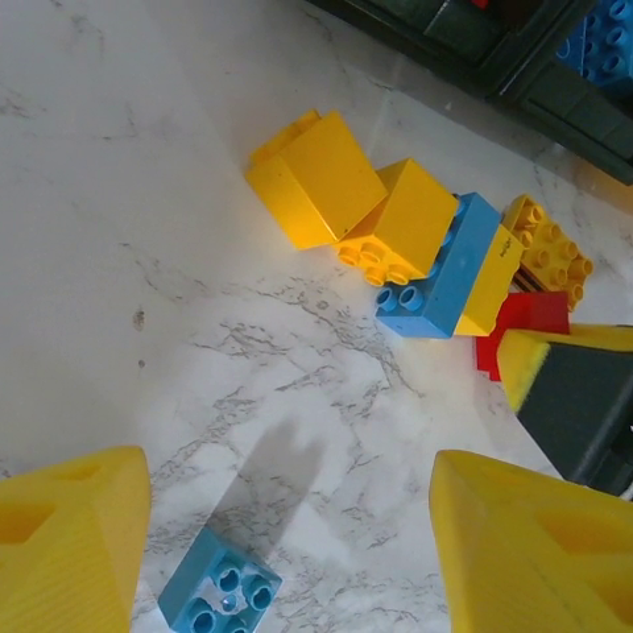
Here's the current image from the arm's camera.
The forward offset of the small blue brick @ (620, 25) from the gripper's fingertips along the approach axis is 0.257m.
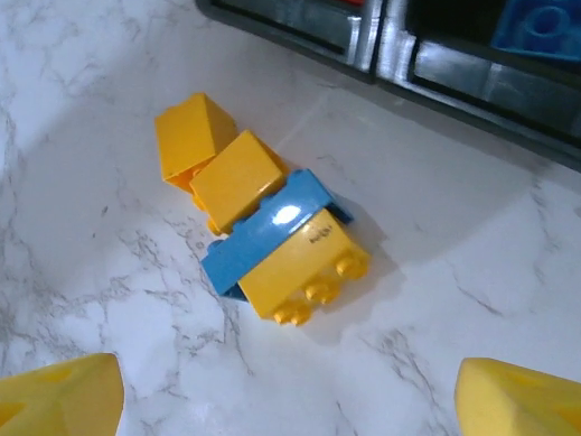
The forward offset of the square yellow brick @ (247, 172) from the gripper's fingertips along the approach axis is 0.116m.
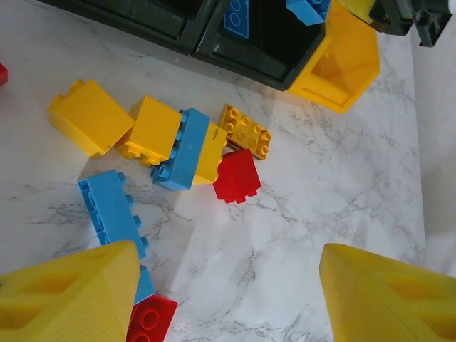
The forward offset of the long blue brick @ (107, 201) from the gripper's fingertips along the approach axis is 0.075m.
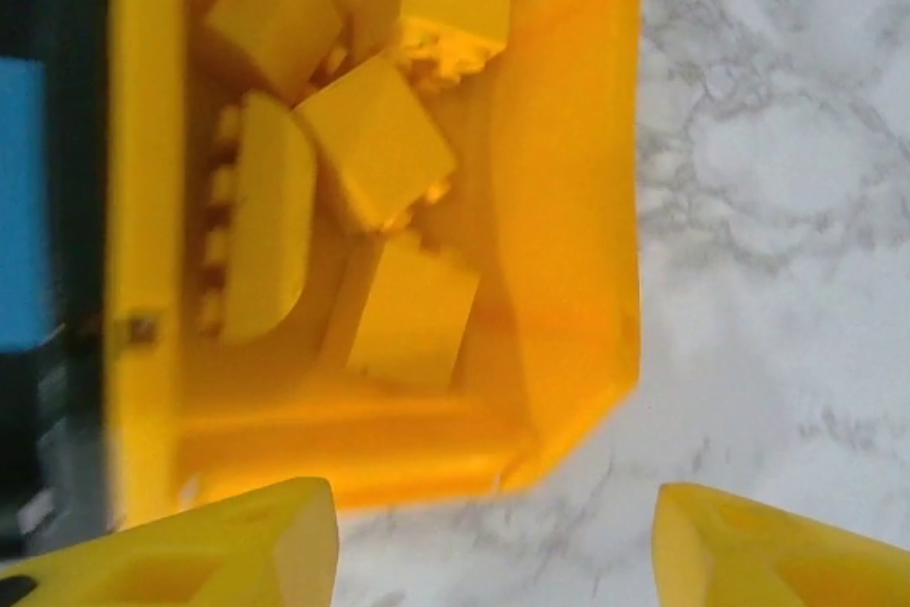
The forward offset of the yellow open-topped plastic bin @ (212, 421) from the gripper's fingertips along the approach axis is 0.079m.
